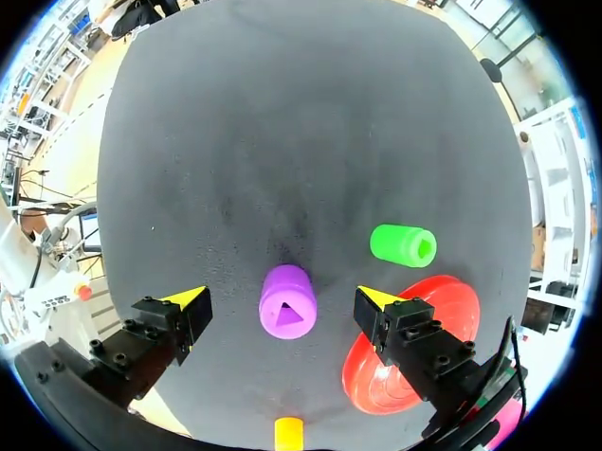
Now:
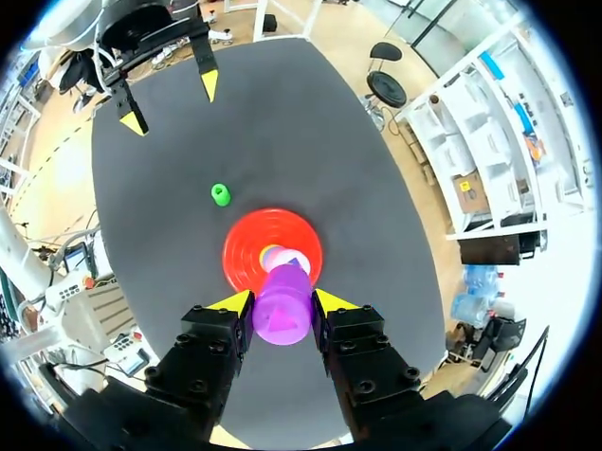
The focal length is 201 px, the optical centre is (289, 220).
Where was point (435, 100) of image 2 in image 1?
[525, 139]
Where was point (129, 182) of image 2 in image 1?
[157, 144]
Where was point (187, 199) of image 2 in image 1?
[300, 221]
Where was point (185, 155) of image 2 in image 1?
[306, 113]
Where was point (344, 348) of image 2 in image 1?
on the gripper
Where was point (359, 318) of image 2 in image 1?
on the gripper
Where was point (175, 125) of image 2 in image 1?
[285, 52]
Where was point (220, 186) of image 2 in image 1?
[431, 234]
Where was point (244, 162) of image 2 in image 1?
[428, 172]
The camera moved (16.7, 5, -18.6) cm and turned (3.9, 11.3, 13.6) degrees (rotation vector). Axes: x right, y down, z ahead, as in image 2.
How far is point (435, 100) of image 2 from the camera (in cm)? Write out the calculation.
Same point in image 1: (525, 139)
Lens distortion: too large to triangulate
Estimated depth: about 92.5 cm
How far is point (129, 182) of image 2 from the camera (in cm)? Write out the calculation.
Same point in image 1: (157, 144)
Lens distortion: too large to triangulate
Estimated depth: about 30.8 cm
